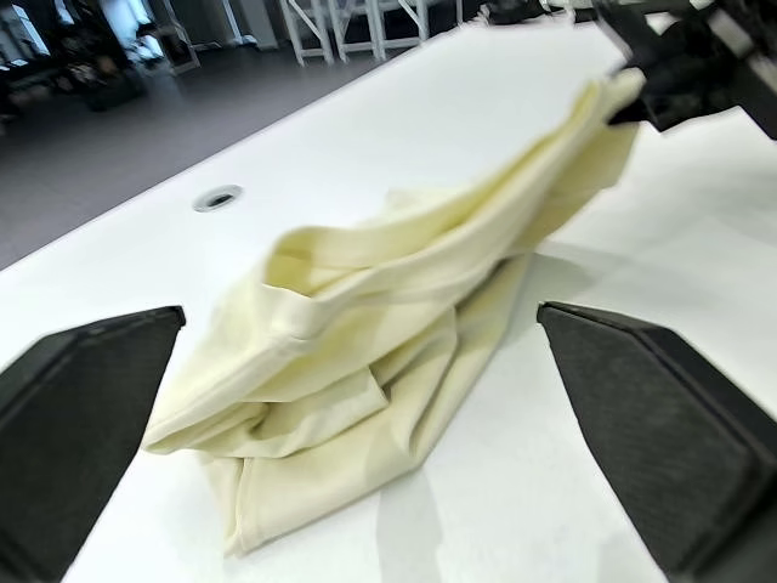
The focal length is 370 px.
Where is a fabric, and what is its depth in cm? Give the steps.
Pixel: (335, 364)
Opposite edges: (310, 227), (492, 352)
Size in pixels = sqrt((492 - 310)^2 + (352 - 227)^2) = 221 px
Actual size ≈ 12.0 cm
Distance from the camera = focal length * actual size / size in pixels = 370 * 12.0 / 221 = 20.1 cm
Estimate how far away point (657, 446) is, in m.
0.06
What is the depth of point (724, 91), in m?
0.19
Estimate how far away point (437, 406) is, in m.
0.19
